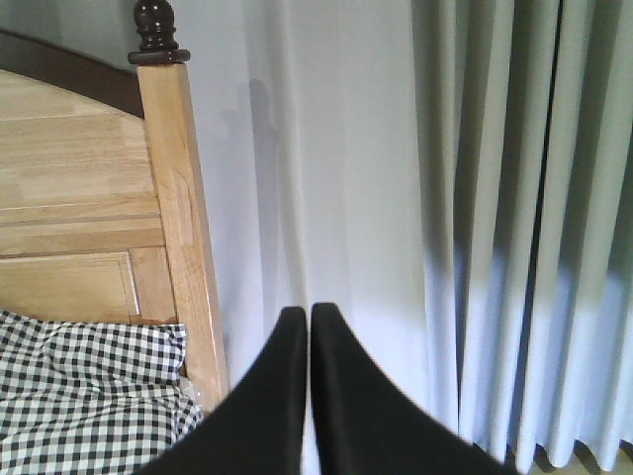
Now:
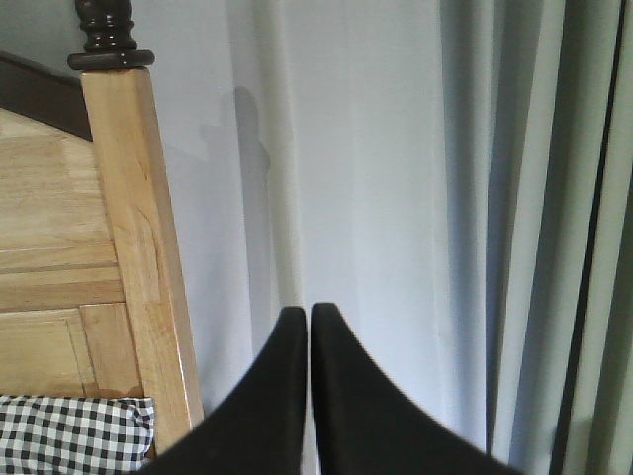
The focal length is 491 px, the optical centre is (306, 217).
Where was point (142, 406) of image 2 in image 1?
[177, 330]
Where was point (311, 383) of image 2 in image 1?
on the gripper
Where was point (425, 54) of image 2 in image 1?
[401, 53]
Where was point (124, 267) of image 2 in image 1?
[165, 217]
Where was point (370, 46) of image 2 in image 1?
[357, 46]
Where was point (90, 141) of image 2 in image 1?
[142, 118]
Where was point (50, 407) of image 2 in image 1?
[105, 330]
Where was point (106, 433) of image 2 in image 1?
[149, 350]
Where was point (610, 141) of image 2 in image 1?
[552, 123]
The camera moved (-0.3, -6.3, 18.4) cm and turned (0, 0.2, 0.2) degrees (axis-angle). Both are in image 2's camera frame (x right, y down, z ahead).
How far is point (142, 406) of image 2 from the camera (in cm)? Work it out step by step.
Same point in image 1: (177, 330)
Lens distortion: small
Without the rotation = (177, 330) rotated by (0, -0.2, -0.2) degrees = (176, 331)
Disparity in y = 331 - 406 = -75 px
Pixels from centre = 331 - 217 = 114 px
Depth = (focal length * move down - pixels from centre * move ahead) / disparity = (491 * (-6.3) - 114 * 18.4) / (-75) = (-3093.3 - 2097.6) / (-75) = -5190.9 / (-75) = 69.2 cm
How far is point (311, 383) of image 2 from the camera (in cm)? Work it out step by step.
Same point in image 1: it moves with the camera, so can't triangulate
Depth by eye ≈ 11.0 cm
